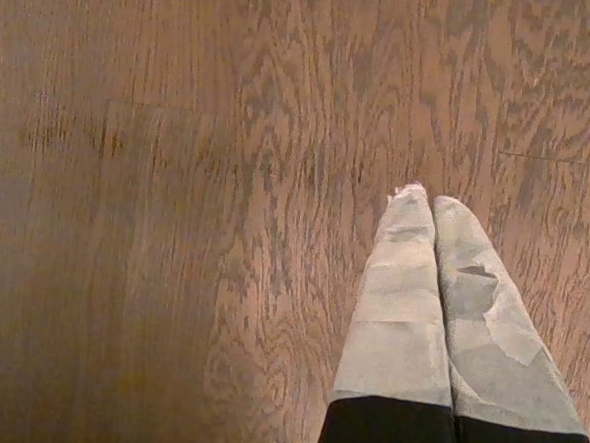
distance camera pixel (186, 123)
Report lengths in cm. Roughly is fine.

Approx. 58 centimetres.

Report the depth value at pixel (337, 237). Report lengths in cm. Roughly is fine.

Approx. 56 centimetres.

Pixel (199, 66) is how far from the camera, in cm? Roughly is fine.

Approx. 58 centimetres.

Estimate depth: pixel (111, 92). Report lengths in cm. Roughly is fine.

Approx. 59 centimetres.

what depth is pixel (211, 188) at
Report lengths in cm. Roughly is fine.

Approx. 58 centimetres.

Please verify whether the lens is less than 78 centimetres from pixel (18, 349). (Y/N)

Y.

